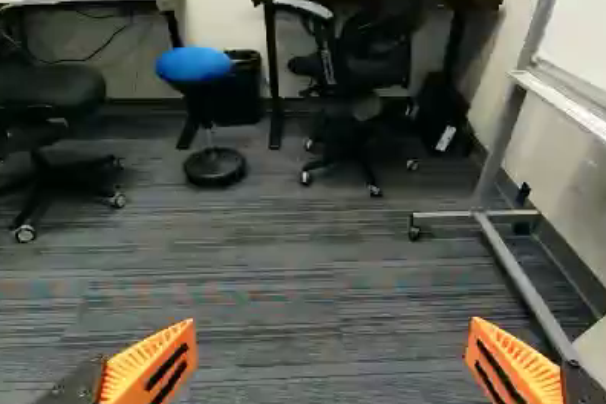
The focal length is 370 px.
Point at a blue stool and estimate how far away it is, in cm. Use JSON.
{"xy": [195, 71], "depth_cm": 147.5}
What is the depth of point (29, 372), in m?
1.067
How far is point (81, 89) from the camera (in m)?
1.411
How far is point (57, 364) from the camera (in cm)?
108.7
